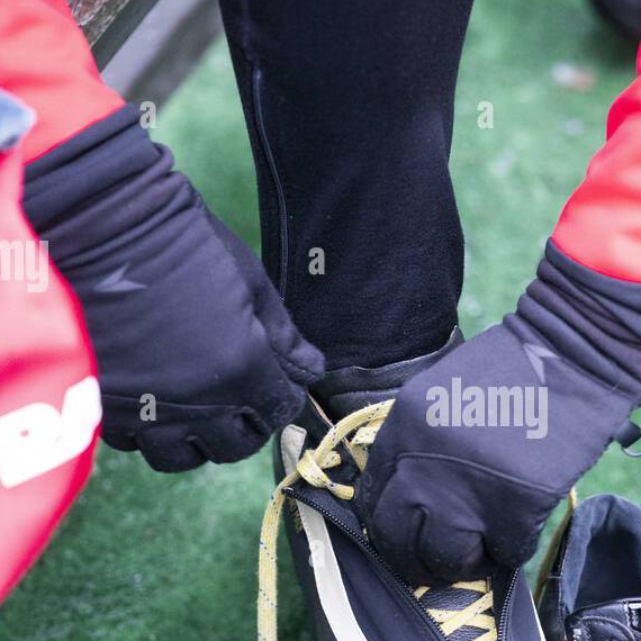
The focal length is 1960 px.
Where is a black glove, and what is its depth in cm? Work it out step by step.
Position in the image: (165, 303)
Edges: (75, 136), (251, 452)
Size in pixels = √((251 − 75)² + (452 − 136)²) = 362 px
Physical size ≈ 17.8 cm
Distance from the camera = focal length × physical size ÷ size in pixels = 1960 × 17.8 ÷ 362 = 96.4 cm
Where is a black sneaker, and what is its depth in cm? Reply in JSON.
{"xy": [397, 629], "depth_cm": 108.8}
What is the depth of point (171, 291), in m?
0.963
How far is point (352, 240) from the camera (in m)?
1.044
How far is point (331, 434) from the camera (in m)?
1.071
